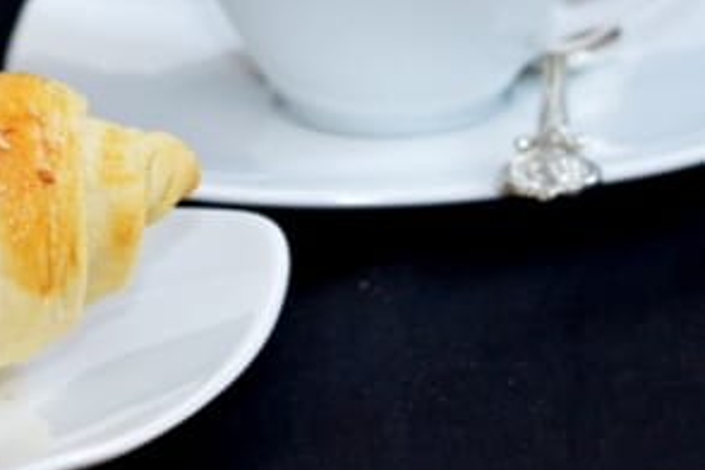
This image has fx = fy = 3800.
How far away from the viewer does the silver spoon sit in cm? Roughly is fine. ~67 centimeters
